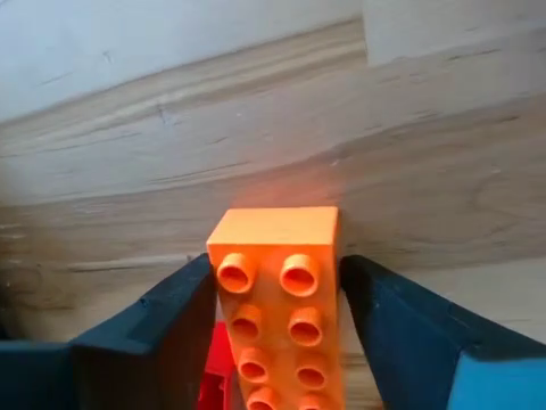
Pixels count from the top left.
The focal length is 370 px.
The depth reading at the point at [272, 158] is ten centimetres.
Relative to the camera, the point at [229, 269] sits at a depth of nine centimetres.
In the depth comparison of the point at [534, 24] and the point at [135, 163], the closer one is the point at [534, 24].
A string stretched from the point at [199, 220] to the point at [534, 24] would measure nine centimetres.
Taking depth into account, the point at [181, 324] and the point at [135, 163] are six centimetres apart.
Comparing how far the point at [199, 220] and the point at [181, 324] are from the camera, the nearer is the point at [181, 324].
